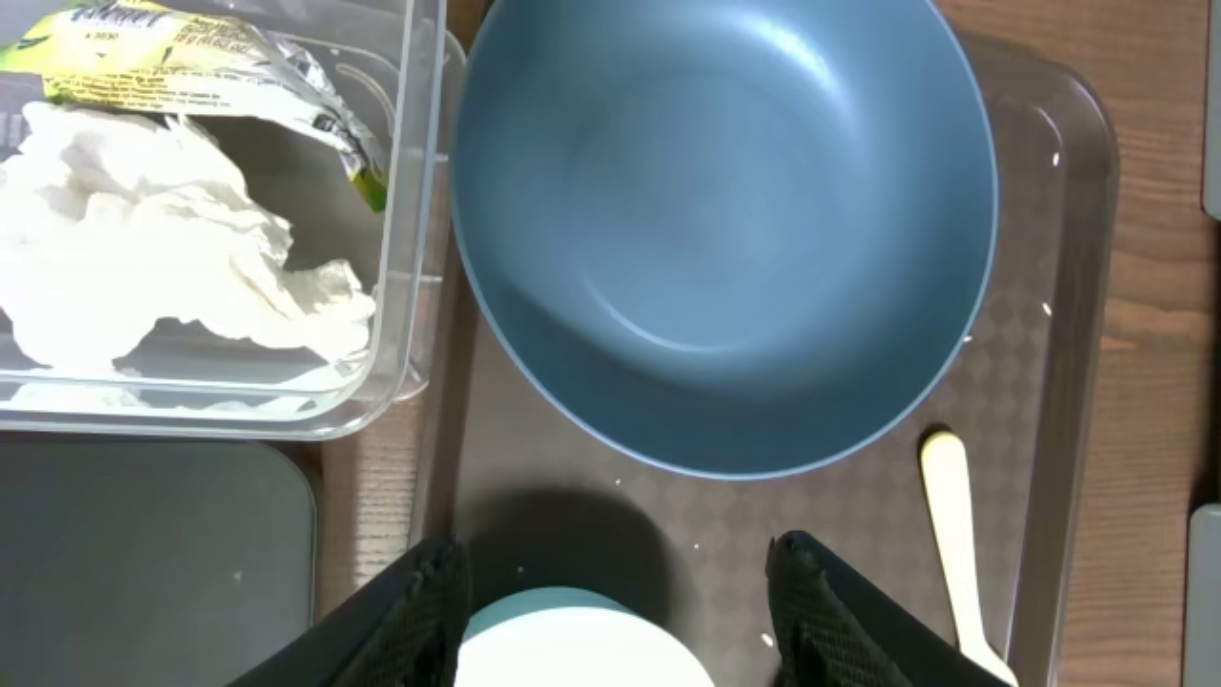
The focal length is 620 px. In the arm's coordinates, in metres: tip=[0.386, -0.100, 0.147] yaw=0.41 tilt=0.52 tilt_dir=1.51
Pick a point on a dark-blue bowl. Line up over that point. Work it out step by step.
Dark-blue bowl: at (727, 163)
Where the gripper would land: (513, 429)
Offset right in the image ≈ 0.086 m
Offset up in the image ≈ 0.110 m
Image right, in the arm's axes = (cos(yaw), sin(yaw)) = (cos(0.41), sin(0.41)) = (0.917, 0.399)
Image up, in the arm's axes = (-sin(yaw), cos(yaw)) = (-0.399, 0.917)
Move = offset right × image right + offset up × image up = 0.086 × (0.917, 0.399) + 0.110 × (-0.399, 0.917) = (0.035, 0.135) m
New position = tip + move = (0.386, -0.100) + (0.035, 0.135) = (0.421, 0.035) m
Length of the move = √(0.035² + 0.135²) = 0.139 m
Lined up before the move (within 0.02 m)? 0.139 ≥ 0.02, so no
